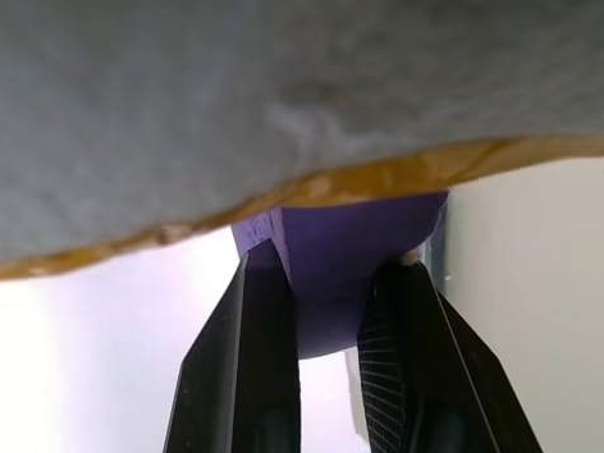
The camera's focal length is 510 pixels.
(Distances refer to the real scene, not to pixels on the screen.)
<question>Calculate the distance from the spot at pixel (353, 77) to the spot at pixel (385, 314).</question>
<answer>0.037 metres</answer>
<question>Depth-wise, the spot at pixel (257, 72) or the spot at pixel (242, 296): which comes first?</question>
<answer>the spot at pixel (257, 72)</answer>
<question>Distance from the spot at pixel (242, 296) to the spot at pixel (344, 342)?</question>
<answer>0.028 metres</answer>
<question>Which one is more in the foreground, the spot at pixel (385, 314) or the spot at pixel (353, 77)?</question>
<answer>the spot at pixel (353, 77)</answer>
<question>Depth of the spot at pixel (453, 399) from the viewer?</question>
<answer>0.064 metres</answer>
<question>Say the depth of the spot at pixel (344, 342).</question>
<answer>0.093 metres</answer>
